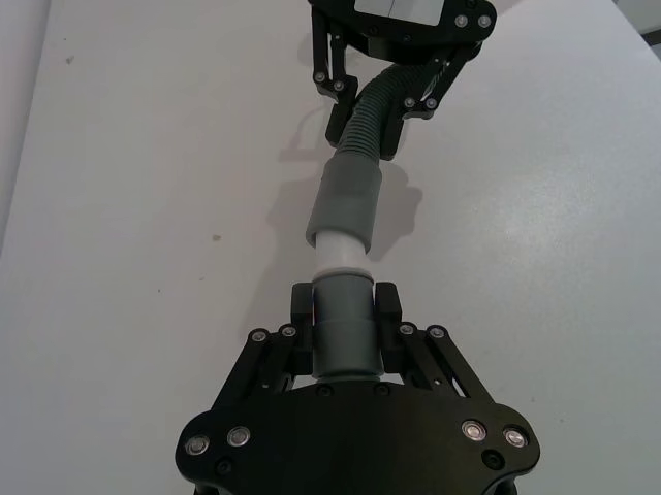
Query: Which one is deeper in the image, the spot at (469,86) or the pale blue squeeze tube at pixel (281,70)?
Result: I can't tell, because I don't see any pale blue squeeze tube.
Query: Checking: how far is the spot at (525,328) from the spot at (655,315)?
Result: 0.064 meters.
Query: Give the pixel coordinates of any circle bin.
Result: I can't see the circle bin here.
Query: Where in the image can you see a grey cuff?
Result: (347,199)
